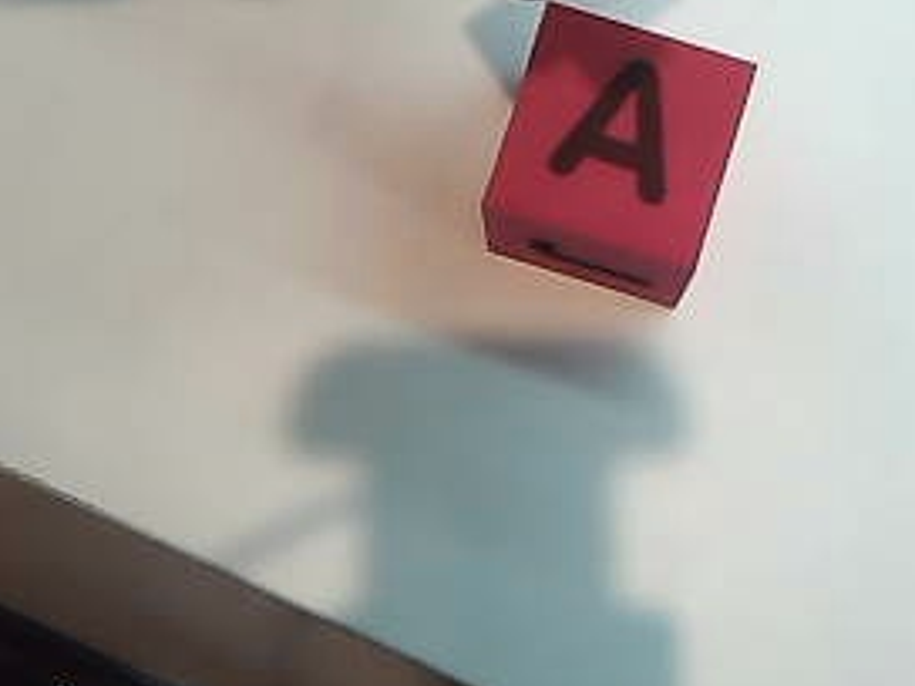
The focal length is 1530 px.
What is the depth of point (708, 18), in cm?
40.3
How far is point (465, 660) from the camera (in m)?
0.369
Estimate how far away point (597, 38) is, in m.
0.347
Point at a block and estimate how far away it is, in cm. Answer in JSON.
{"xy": [610, 166], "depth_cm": 34.1}
